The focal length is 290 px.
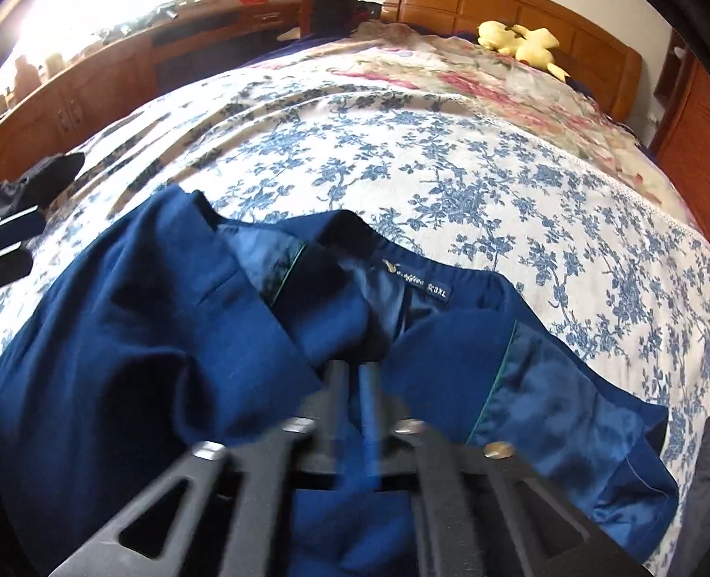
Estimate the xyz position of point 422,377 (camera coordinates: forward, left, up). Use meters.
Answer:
(0.150, -0.037, -0.048)

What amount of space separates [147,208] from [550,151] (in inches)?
22.62

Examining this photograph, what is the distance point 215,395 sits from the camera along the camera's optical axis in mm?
129

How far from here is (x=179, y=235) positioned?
180mm

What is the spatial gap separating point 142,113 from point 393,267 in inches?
26.18

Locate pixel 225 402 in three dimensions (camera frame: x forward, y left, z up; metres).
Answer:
(0.127, 0.065, -0.057)

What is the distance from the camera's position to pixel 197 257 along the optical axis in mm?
177

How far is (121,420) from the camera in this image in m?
0.094

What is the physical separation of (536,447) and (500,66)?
131.2cm

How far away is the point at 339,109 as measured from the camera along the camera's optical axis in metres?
0.385

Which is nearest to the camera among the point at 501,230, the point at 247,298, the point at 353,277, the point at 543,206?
the point at 247,298

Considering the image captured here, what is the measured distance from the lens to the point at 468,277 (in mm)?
197

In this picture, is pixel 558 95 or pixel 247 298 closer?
pixel 247 298

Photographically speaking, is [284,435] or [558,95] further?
[558,95]

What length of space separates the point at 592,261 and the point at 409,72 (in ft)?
2.120

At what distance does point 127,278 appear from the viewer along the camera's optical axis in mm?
142

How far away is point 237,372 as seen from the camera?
13.6cm

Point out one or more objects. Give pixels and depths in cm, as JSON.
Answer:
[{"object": "jacket", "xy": [124, 359], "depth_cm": 10.4}, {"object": "neck label", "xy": [418, 284], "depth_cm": 19.6}]
